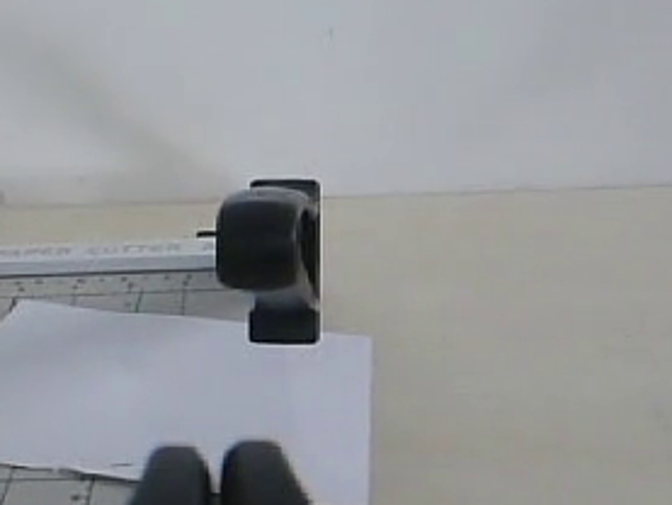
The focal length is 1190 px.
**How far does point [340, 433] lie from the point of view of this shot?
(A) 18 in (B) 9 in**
(A) 18 in

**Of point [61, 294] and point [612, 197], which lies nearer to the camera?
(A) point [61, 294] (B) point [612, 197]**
(A) point [61, 294]

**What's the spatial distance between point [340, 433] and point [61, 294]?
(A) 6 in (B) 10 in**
(A) 6 in

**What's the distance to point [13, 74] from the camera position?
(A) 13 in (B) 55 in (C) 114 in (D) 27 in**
(D) 27 in

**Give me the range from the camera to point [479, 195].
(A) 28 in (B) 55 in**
(A) 28 in

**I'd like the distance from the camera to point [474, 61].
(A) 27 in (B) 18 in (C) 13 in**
(A) 27 in

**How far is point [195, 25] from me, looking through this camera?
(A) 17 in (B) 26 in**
(B) 26 in

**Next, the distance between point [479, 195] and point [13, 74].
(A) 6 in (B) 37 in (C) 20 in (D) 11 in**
(D) 11 in

